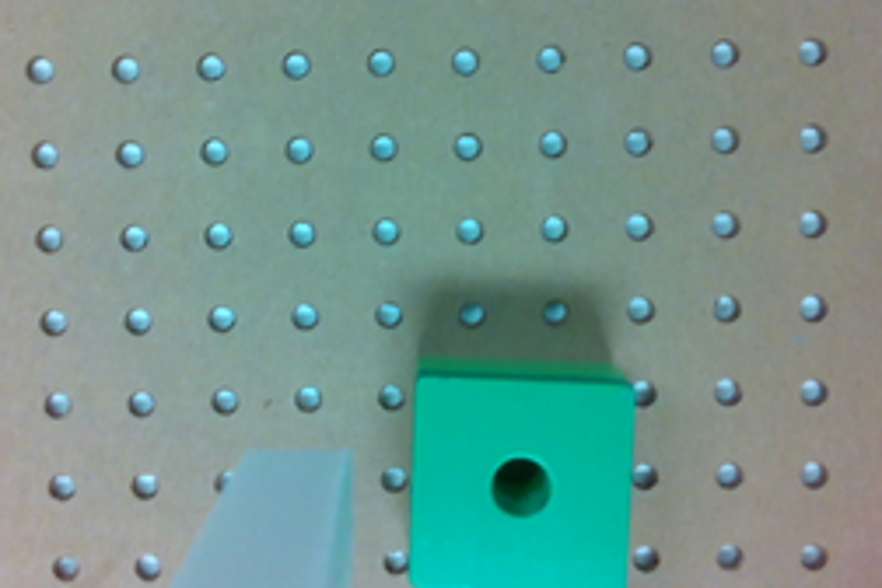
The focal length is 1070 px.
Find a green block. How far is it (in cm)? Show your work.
Location: (519, 477)
Edges: (416, 475), (629, 482)
Span in pixels = sqrt((629 - 416)^2 + (482 - 475)^2) = 213 px
Actual span ≈ 5.8 cm
Distance = focal length * actual span / span in pixels = 1070 * 5.8 / 213 = 29.1 cm
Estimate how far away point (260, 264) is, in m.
0.323
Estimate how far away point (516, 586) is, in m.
0.297
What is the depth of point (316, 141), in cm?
32.0
